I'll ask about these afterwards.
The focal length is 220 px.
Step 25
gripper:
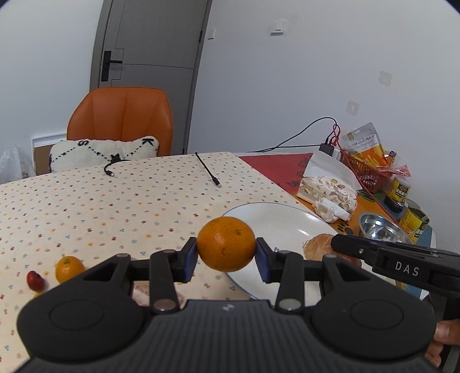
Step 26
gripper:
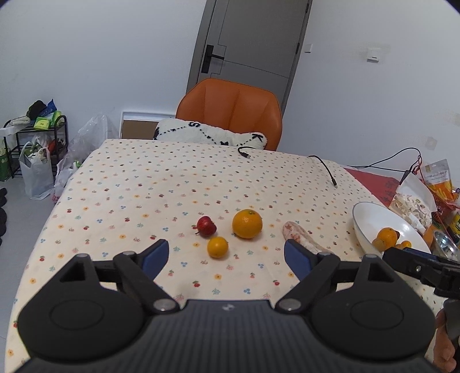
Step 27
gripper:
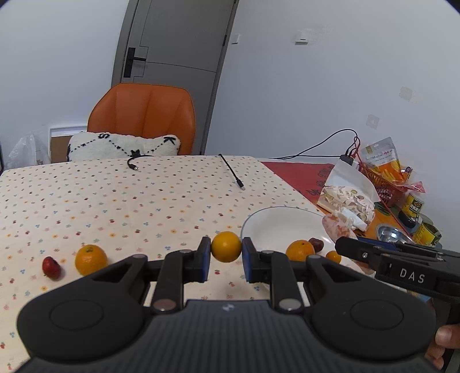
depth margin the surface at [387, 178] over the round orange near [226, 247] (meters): 0.488
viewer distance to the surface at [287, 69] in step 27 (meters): 1.062
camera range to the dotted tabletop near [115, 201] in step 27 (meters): 0.325
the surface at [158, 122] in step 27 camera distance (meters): 0.854
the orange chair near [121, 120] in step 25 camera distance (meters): 0.811
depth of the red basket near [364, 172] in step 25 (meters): 0.640
